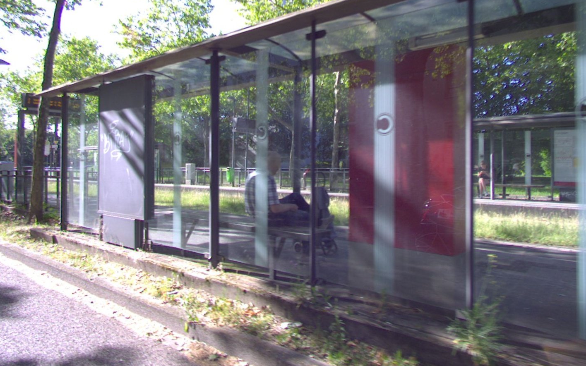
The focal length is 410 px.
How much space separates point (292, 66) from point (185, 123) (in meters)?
1.51

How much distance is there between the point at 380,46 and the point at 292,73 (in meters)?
2.66

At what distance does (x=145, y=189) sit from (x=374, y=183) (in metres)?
3.18

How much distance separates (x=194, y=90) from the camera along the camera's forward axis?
690 centimetres

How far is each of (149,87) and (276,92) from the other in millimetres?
2113

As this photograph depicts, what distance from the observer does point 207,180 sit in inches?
169

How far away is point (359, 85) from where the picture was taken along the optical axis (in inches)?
136

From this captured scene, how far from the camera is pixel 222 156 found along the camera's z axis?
14.3ft

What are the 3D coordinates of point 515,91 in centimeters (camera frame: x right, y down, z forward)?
(1750, -700, 3250)

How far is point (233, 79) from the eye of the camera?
6.32 m

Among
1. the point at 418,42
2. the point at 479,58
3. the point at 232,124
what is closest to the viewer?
the point at 479,58

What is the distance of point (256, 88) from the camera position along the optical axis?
394cm

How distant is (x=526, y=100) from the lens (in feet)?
131

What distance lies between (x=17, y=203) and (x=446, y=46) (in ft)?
38.3

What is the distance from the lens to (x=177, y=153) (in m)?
4.84

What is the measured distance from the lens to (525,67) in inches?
858

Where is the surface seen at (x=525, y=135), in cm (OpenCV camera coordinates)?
(1788, -355, 3205)

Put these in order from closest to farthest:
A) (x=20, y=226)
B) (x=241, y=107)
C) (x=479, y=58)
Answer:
(x=479, y=58), (x=20, y=226), (x=241, y=107)

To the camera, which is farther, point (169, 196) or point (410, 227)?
point (410, 227)

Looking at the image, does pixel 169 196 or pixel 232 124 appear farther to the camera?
pixel 232 124

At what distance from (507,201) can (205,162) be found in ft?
36.7

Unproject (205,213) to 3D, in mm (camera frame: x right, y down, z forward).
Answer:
(-1939, 647, 9143)

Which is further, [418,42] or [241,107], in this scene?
[241,107]
